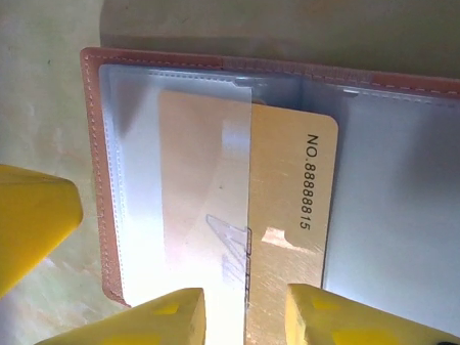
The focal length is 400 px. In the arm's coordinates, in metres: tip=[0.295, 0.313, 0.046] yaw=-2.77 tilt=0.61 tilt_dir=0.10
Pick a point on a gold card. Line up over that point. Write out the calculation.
Gold card: at (286, 201)
Going straight down, the gripper lands at: (282, 268)
Offset right in the picture ≈ 0.001 m
Offset up in the picture ≈ 0.020 m
Picture right, in the arm's axes = (cos(yaw), sin(yaw)) = (cos(-2.77), sin(-2.77)) = (-0.932, -0.363)
Picture up, in the arm's axes = (-sin(yaw), cos(yaw)) = (0.363, -0.932)
Move = offset right × picture right + offset up × picture up = 0.001 × (-0.932, -0.363) + 0.020 × (0.363, -0.932) = (0.006, -0.019) m
New position = tip + move = (0.295, 0.313) + (0.006, -0.019) = (0.301, 0.294) m
Distance to move = √(0.006² + (-0.019)²) = 0.01992 m
Lined up before the move (within 0.02 m)? 0.01992 < 0.02, so yes
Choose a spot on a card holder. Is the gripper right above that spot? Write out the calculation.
Card holder: at (440, 210)
Going straight down, the gripper lands at: (282, 268)
Offset right in the picture ≈ 0.036 m
Offset up in the picture ≈ 0.024 m
Picture right, in the arm's axes = (cos(yaw), sin(yaw)) = (cos(-2.77), sin(-2.77)) = (-0.932, -0.363)
Picture up, in the arm's axes = (-sin(yaw), cos(yaw)) = (0.363, -0.932)
Move = offset right × picture right + offset up × picture up = 0.036 × (-0.932, -0.363) + 0.024 × (0.363, -0.932) = (-0.025, -0.035) m
New position = tip + move = (0.295, 0.313) + (-0.025, -0.035) = (0.270, 0.278) m
Distance to move = √((-0.025)² + (-0.035)²) = 0.043 m
Lined up (within 0.02 m)? 0.043 ≥ 0.02, so no
